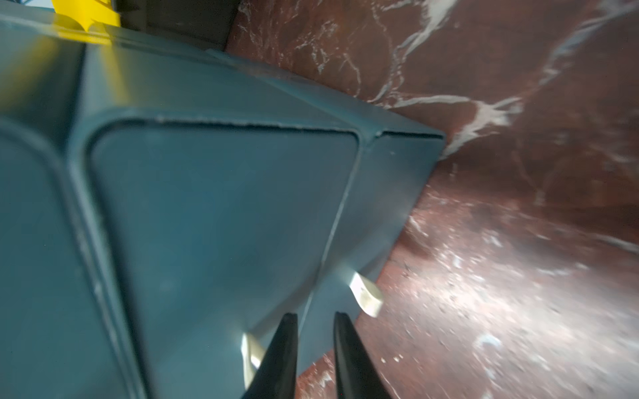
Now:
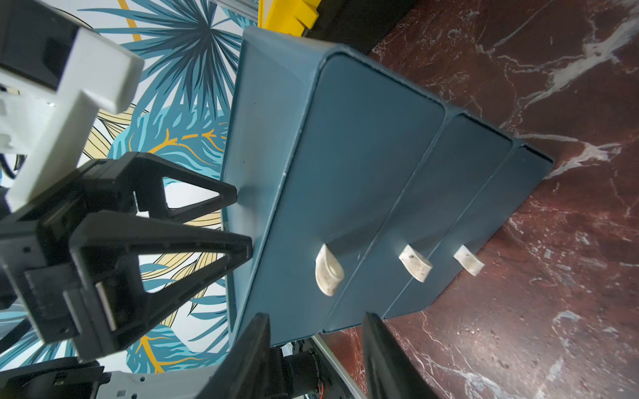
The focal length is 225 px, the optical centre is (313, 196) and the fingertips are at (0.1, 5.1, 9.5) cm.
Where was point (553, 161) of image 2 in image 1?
[443, 135]
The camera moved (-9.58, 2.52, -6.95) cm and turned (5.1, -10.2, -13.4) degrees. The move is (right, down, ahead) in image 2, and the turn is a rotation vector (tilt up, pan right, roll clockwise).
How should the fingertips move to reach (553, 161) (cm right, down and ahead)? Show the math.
Match in image 1: (443, 135)
Lens distortion: small
Corrected for the turn = (443, 135) rotated by (-5.1, 10.2, 13.4) degrees = (511, 189)
Shift in x = 511 − 553 = -42 px
Pixels from centre = 511 − 313 = 198 px
Depth = (focal length × move right − pixels from centre × move ahead) / shift = (225 × (-9.58) − 198 × (-6.95)) / (-42) = (-2155.5 − (-1376.1)) / (-42) = -779.4 / (-42) = 18.6 cm
Right of the camera ≈ 20.0 cm
Down from the camera ≈ -2.7 cm
Offset = (right, down, depth) − fingertips = (20.0, -2.7, 18.6) − (0.1, 5.1, 9.5) = (19.9, -7.8, 9.1) cm
If I closed now, would that point be between the fingertips? no
